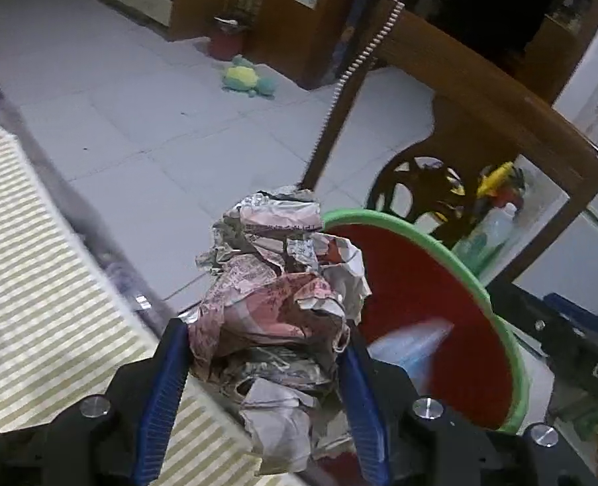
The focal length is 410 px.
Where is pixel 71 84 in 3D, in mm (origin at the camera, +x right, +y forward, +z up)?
(-1080, 1626, 763)

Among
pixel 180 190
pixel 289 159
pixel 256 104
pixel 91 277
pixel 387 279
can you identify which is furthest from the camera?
pixel 256 104

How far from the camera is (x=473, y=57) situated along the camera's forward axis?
0.483 metres

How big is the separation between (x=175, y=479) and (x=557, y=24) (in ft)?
9.648

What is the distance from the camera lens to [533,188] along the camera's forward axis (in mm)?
1597

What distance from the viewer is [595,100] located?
127.8 cm

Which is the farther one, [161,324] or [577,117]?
[577,117]

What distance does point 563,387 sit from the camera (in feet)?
4.479

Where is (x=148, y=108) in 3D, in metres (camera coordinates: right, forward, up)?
(-0.670, 1.678, 0.606)

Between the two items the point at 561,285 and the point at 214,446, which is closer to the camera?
the point at 214,446

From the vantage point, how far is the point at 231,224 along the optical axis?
131 mm

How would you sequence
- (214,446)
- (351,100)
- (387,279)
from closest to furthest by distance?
1. (214,446)
2. (387,279)
3. (351,100)

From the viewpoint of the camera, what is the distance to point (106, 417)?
70 millimetres

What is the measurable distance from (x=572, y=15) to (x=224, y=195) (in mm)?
2947

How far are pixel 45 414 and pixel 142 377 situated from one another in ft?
0.646

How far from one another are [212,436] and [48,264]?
0.605 ft

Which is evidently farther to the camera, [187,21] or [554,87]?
[187,21]

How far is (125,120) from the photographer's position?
1578 millimetres

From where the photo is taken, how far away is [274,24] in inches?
83.65

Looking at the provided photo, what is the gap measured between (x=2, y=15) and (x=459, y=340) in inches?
122.11

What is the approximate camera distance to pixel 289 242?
12.8 centimetres

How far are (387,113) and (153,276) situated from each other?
72.96 inches

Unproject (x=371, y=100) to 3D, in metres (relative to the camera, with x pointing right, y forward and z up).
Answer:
(0.476, 2.463, 0.897)
